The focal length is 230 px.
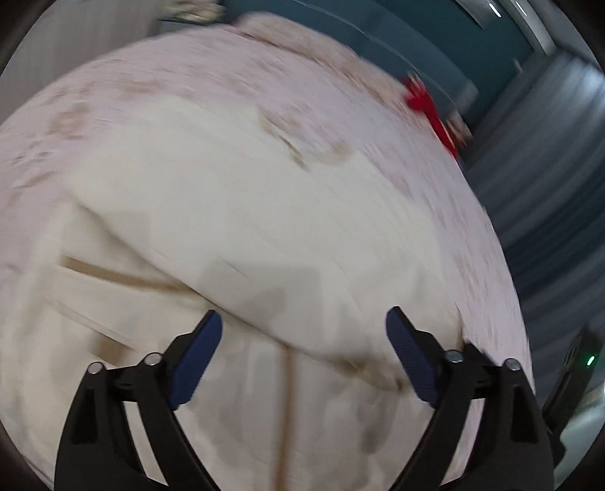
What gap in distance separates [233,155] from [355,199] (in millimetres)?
190

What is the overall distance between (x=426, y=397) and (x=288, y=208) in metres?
0.239

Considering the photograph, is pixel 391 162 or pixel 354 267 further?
pixel 391 162

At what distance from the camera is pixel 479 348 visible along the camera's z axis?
1.147 ft

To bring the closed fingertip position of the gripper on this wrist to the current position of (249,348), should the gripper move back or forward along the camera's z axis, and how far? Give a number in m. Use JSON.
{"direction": "forward", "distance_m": 0.037}

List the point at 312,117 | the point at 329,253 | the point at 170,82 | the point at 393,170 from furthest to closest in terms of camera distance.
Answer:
the point at 393,170, the point at 312,117, the point at 170,82, the point at 329,253

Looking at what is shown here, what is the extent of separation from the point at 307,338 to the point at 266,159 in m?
0.229

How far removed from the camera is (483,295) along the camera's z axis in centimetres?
47.6

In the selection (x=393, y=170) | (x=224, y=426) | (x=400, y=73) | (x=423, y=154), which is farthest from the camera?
(x=400, y=73)

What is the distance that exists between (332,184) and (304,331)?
0.223 metres

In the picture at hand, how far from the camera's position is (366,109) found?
0.790m

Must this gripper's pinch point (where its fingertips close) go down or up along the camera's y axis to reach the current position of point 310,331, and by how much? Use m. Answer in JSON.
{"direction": "down", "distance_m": 0.043}

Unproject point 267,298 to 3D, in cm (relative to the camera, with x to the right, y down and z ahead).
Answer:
(-3.0, 4.7, 20.1)

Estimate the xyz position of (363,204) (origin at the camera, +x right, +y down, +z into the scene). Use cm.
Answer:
(9.4, -6.3, 34.8)

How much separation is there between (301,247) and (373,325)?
11.6 cm

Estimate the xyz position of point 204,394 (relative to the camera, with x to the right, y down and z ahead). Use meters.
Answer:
(-0.070, 0.106, 0.131)

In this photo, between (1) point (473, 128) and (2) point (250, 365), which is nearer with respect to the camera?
(2) point (250, 365)

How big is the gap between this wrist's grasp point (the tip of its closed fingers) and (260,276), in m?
0.087

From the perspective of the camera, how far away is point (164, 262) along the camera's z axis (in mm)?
170

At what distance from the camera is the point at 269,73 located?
1.842ft

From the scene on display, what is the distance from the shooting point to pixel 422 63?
1115mm

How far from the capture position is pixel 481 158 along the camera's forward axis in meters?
1.450

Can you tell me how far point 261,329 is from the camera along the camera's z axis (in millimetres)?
182

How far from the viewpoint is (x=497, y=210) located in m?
1.249

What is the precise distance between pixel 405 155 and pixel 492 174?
1.358 m

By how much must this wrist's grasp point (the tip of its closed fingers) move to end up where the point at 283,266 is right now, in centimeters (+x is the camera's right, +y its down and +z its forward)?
(-1.8, -1.4, 9.5)

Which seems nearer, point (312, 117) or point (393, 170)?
point (312, 117)
